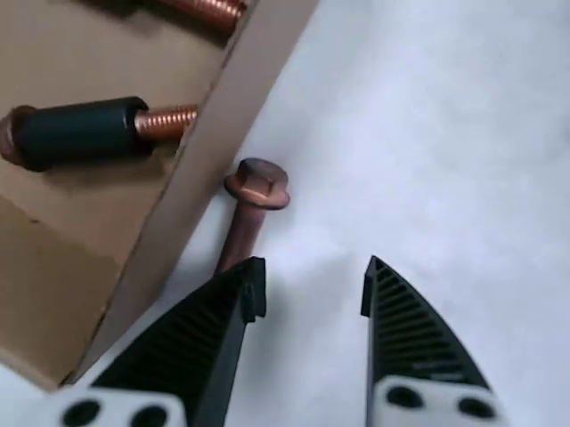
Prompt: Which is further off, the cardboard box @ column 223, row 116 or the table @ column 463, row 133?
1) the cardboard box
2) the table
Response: 2

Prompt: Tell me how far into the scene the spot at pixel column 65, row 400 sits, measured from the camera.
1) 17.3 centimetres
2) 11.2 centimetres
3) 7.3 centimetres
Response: 3

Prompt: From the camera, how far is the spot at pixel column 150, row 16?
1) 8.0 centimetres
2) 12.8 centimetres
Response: 2

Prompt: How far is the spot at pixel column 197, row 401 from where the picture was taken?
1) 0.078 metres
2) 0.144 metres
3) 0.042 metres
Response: 1

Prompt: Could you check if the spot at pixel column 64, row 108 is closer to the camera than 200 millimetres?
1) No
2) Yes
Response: 2

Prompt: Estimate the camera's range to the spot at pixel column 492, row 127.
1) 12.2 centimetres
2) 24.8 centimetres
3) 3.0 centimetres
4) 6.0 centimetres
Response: 1

